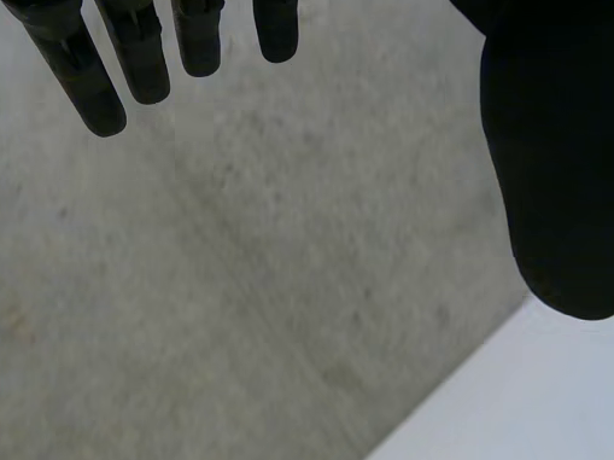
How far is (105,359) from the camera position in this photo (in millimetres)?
560

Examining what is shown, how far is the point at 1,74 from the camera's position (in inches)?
23.50

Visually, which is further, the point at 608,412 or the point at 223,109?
the point at 223,109

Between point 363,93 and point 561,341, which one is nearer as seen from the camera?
point 561,341

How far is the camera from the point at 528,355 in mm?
587

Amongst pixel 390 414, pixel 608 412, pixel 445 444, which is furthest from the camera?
pixel 390 414

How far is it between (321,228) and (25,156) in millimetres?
396

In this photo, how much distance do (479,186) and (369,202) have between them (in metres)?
0.197

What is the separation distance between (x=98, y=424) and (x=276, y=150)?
42.4 centimetres

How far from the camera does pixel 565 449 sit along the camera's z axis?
1.333ft

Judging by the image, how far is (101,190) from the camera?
60.2 cm

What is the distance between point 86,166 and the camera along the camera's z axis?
603mm

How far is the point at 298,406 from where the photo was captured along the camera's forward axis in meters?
0.614

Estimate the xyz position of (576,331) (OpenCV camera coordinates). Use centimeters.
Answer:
(32.1, 12.1, 56.9)

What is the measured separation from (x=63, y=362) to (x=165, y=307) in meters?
0.133

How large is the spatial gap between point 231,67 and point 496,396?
563 millimetres

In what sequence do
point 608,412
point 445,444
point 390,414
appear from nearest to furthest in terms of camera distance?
point 608,412 → point 445,444 → point 390,414

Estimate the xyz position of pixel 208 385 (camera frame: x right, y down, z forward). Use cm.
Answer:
(-12.5, 19.6, 58.7)

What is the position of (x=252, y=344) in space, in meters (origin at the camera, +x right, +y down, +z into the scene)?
(-0.071, 0.150, 0.615)

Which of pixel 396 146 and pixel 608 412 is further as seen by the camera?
pixel 396 146

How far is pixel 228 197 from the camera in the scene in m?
0.649

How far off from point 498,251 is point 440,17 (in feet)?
1.353

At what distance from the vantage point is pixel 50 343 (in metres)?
0.546
